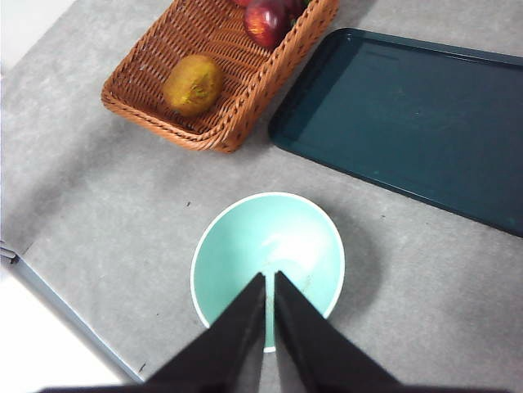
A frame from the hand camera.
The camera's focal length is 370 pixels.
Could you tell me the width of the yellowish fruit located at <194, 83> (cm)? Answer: Somewhere near 5.6 centimetres.
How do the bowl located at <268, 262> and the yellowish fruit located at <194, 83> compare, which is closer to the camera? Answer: That's the bowl.
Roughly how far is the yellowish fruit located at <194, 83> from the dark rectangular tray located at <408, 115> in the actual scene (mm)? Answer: That's roughly 218 millimetres.
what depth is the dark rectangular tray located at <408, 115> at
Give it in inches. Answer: It's roughly 13.7 inches from the lens.
